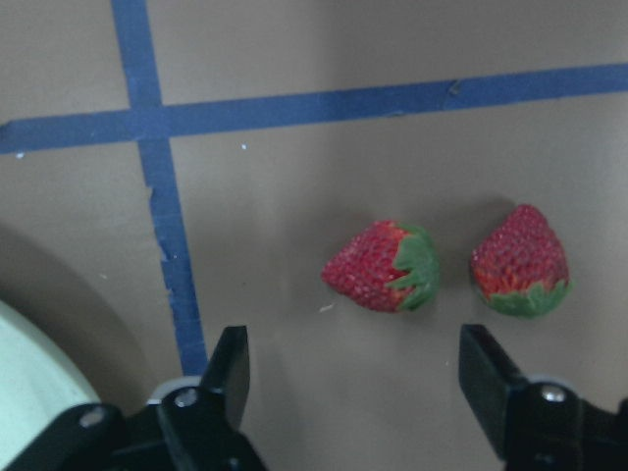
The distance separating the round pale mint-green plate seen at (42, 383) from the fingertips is 4.1 inches.
